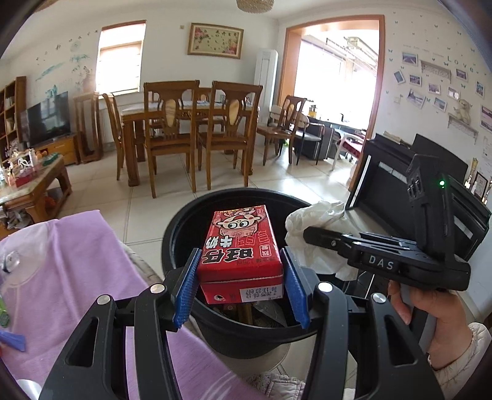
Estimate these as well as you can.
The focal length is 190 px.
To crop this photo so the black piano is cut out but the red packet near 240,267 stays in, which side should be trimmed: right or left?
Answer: right
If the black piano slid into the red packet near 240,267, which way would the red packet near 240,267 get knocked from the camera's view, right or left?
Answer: left
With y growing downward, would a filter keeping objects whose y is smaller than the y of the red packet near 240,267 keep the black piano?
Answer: yes
